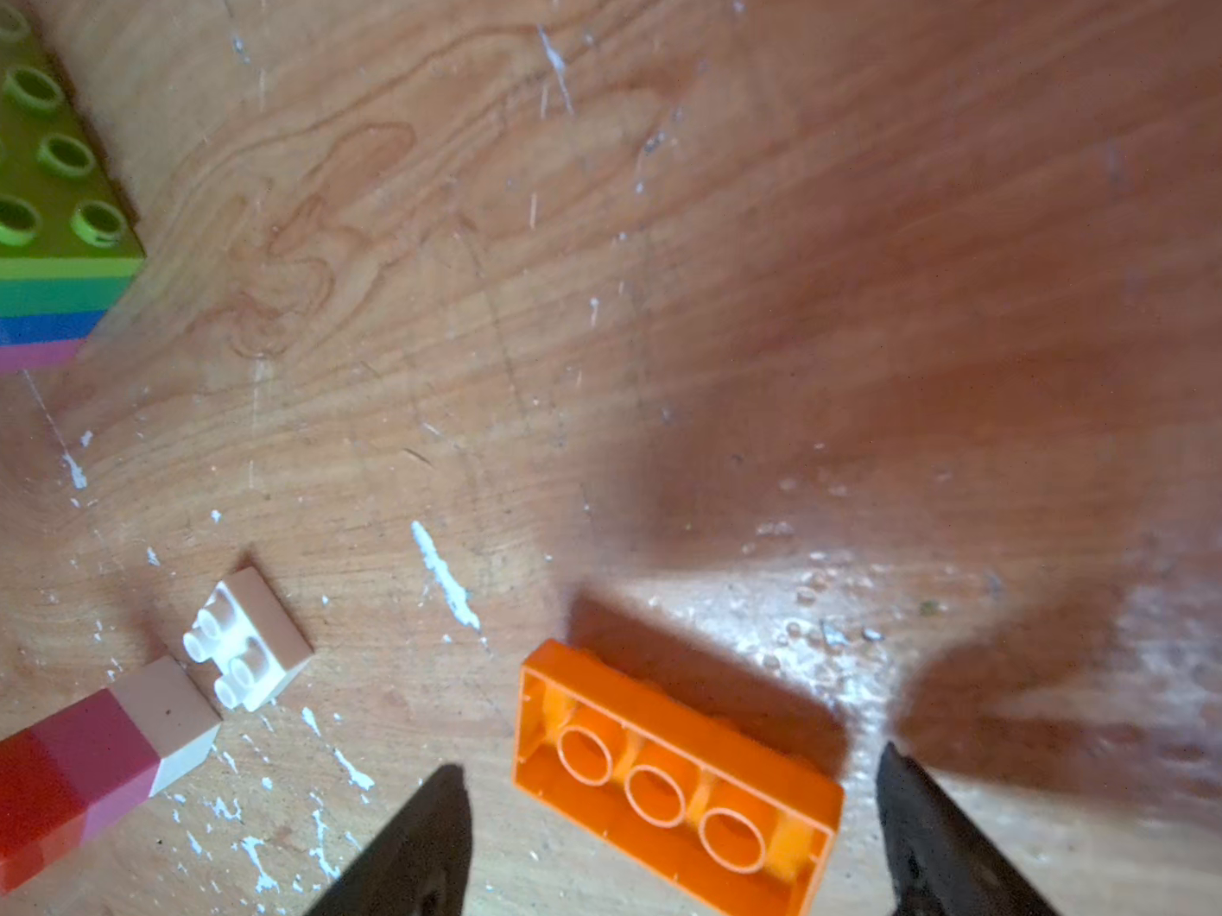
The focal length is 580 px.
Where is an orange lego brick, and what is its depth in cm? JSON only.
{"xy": [676, 791], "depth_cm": 11.0}
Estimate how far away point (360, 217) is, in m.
0.121
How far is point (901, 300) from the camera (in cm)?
8.3
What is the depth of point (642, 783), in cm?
11.4
